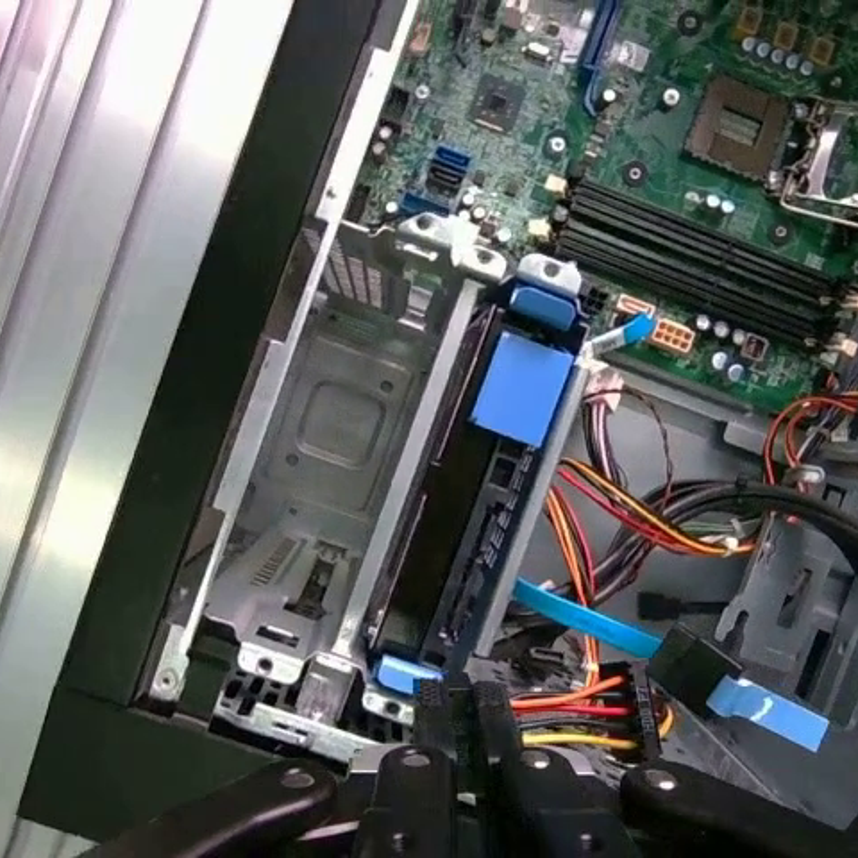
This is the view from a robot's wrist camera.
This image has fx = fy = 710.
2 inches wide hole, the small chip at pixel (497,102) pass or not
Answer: Yep
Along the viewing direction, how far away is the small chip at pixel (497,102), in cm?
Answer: 32.4 centimetres
